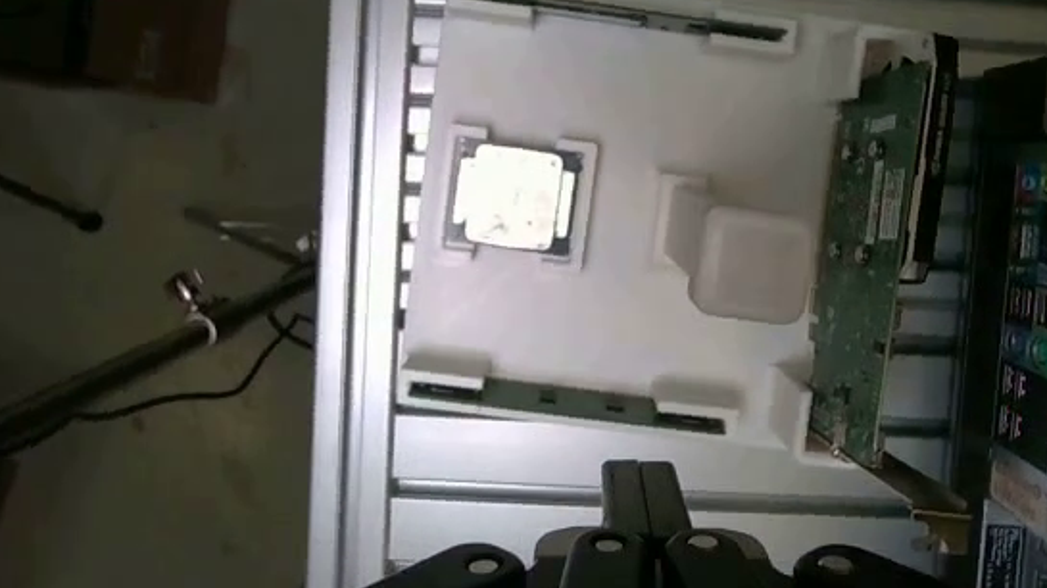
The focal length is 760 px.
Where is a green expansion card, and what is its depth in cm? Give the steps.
Position in the image: (876, 156)
Edges: (838, 448), (887, 71)
Apparent size = sqrt((887 - 838)^2 + (448 - 71)^2) = 380 px
Real size ≈ 14.4 cm
Distance from the camera = focal length * real size / apparent size = 760 * 14.4 / 380 = 28.8 cm
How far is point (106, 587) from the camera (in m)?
1.246
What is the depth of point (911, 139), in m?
0.267
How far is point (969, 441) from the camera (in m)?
0.336
